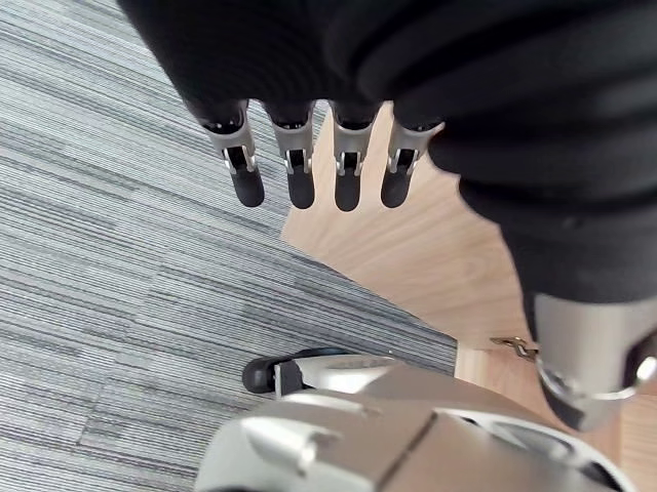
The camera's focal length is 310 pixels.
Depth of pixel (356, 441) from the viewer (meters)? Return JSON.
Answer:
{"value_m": 0.078}
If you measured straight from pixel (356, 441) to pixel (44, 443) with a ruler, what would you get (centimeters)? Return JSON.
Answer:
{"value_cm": 58.2}
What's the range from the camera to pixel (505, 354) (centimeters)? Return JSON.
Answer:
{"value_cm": 55.8}
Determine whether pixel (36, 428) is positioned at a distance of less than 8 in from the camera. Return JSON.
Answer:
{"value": false}
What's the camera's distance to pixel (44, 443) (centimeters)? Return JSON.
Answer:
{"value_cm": 42.6}
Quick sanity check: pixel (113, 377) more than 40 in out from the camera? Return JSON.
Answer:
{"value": false}
